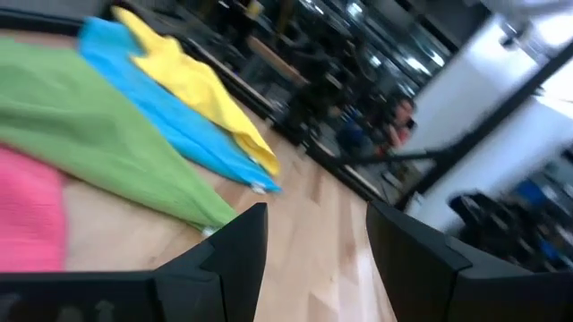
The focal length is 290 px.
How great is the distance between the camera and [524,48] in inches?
145.21

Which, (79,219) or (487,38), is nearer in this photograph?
(79,219)

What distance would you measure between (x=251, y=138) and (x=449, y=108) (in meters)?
4.745

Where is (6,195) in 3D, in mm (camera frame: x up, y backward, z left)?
(-22, -203, 200)

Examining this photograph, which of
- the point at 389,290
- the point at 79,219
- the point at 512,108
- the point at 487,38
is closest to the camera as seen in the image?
the point at 389,290

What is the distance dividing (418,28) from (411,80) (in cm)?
77.1

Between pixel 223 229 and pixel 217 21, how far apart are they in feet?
15.892

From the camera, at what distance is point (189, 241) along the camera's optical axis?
28.8 centimetres

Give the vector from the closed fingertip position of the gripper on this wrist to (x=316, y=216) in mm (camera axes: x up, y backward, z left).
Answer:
(-75, -411, -39)

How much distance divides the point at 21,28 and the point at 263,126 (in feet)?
1.462

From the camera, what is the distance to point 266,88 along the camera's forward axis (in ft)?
10.299

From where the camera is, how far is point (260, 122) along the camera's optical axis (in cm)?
71.3

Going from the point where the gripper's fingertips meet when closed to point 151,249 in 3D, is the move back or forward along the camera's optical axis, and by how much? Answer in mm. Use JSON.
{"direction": "forward", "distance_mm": 144}

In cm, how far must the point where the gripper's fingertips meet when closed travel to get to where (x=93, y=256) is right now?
19.9

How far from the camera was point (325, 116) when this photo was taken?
72.1 cm

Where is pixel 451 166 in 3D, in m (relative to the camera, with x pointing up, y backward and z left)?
(-0.008, -0.744, -0.419)

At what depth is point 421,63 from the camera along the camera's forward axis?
4517mm

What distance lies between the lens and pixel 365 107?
9.443ft

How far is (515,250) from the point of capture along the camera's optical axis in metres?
0.622

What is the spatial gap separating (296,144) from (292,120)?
0.206 feet

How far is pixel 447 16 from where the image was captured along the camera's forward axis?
4290 millimetres

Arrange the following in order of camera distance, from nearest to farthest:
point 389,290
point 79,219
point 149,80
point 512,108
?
1. point 389,290
2. point 79,219
3. point 149,80
4. point 512,108

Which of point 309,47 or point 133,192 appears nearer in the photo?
point 133,192

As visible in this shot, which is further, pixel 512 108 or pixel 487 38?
pixel 487 38

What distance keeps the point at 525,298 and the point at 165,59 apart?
0.611 metres

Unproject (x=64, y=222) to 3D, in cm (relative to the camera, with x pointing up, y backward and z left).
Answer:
(-4.5, -22.2, 17.4)

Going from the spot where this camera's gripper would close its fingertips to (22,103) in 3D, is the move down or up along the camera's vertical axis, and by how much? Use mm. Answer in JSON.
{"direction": "up", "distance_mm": 71}
